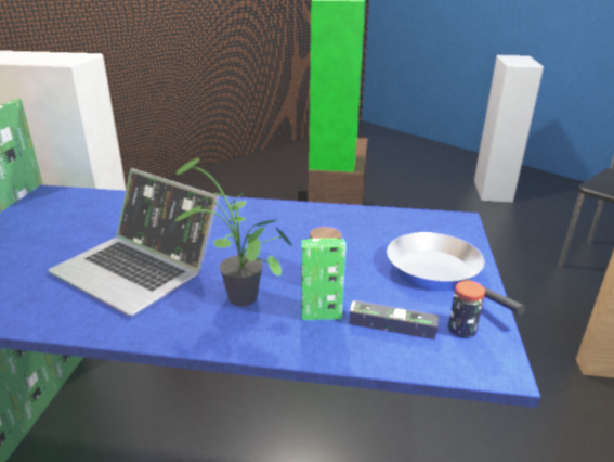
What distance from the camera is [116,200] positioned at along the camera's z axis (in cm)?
171.9

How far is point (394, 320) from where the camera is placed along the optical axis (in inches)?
43.89

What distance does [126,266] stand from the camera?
1.332 m

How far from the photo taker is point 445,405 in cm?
197.6

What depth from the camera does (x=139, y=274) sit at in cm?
129.6

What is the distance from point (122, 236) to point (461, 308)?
922 millimetres

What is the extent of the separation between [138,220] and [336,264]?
0.623m

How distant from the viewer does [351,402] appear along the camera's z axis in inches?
77.86

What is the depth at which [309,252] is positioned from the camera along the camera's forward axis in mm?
1084

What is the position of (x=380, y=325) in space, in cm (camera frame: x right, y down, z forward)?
(15.9, 20.5, 113.1)

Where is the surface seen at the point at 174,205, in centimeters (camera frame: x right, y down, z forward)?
(-34.2, -6.6, 136.1)

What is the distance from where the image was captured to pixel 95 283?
1261 mm

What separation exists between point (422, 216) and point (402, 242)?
25.1cm

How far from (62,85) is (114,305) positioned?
3.006 ft

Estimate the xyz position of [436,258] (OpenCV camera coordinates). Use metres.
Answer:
(0.345, 0.074, 1.402)

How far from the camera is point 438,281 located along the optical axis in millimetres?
1237
